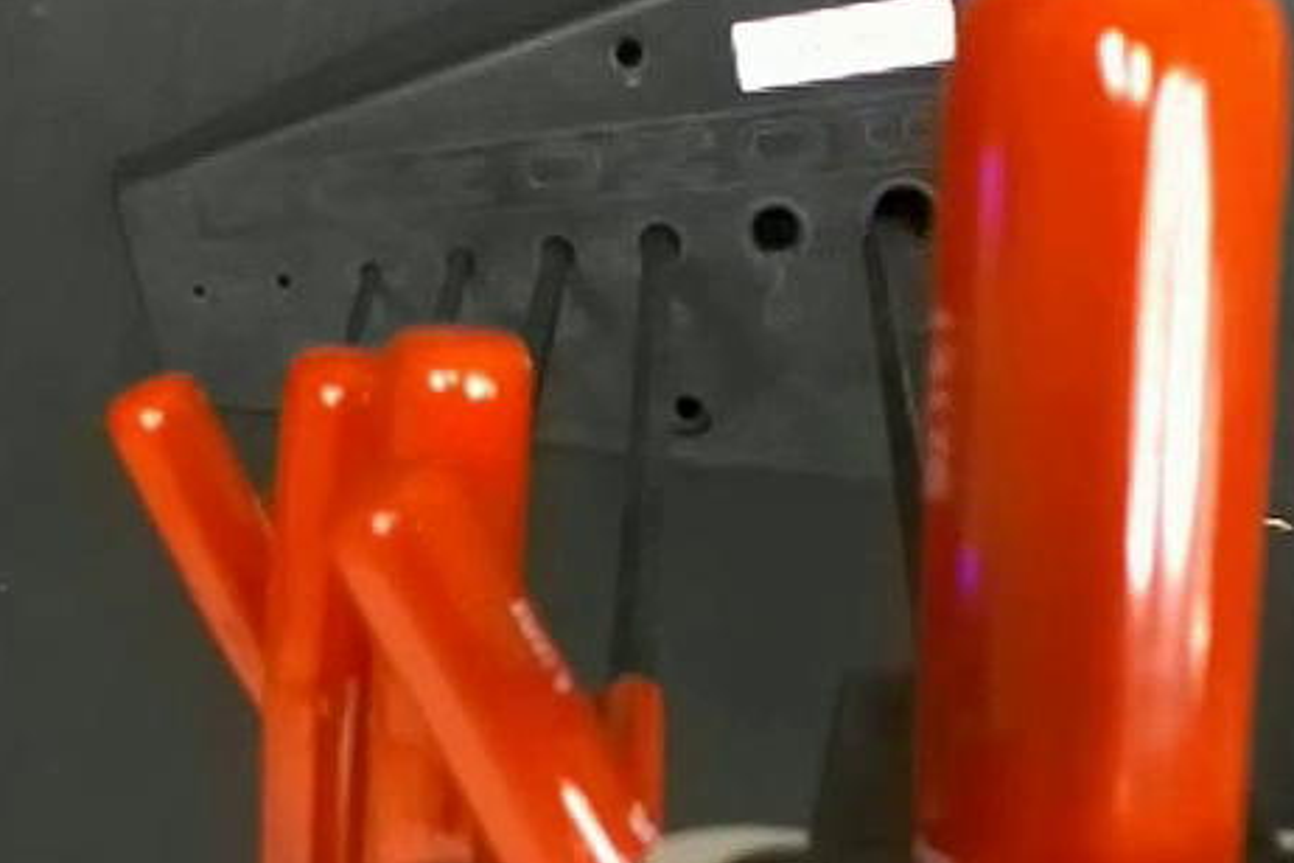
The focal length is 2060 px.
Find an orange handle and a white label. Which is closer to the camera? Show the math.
Orange handle: pixel (1124, 63), depth ≈ 12.0 cm
White label: pixel (802, 49), depth ≈ 39.2 cm
Depths: 12.0 < 39.2
Closer: orange handle
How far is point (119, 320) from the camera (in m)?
0.46
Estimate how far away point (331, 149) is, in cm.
42.2
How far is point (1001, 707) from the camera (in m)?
0.13
